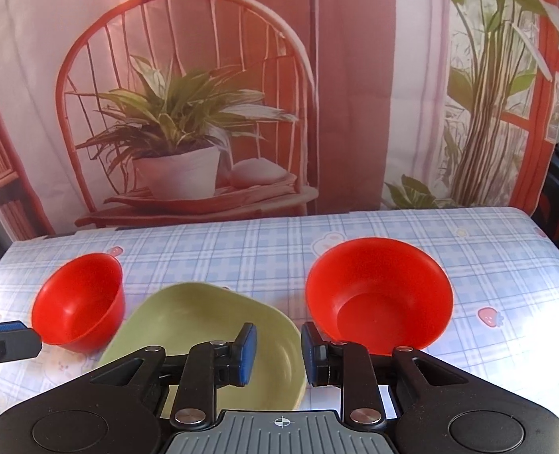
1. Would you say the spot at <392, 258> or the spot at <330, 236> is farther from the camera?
The spot at <330, 236>
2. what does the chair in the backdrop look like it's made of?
painted wood
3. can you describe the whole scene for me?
a black two-fingered gripper is in front of a table covered with a pale checked cloth. there are two red bowls on the table and a pale green dish between them. behind it is a backdrop showing a potted plant on a reddish chair, with more greenery off to the right.
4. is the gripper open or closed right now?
it's open
